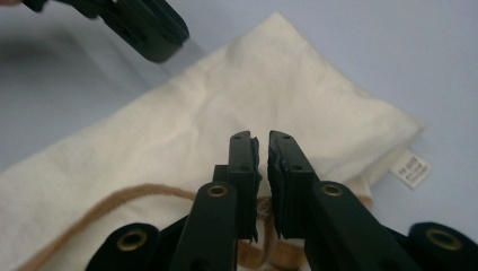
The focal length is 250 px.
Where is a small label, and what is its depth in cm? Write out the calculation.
Location: (409, 168)
Endpoints: (397, 158), (423, 179)
Span in pixels = sqrt((423 - 397)^2 + (179 - 158)^2) = 33 px
True span ≈ 2.0 cm
Depth = focal length * true span / span in pixels = 250 * 2.0 / 33 = 15.2 cm
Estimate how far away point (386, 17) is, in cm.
20.6
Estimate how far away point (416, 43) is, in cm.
19.0
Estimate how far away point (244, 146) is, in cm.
9.3
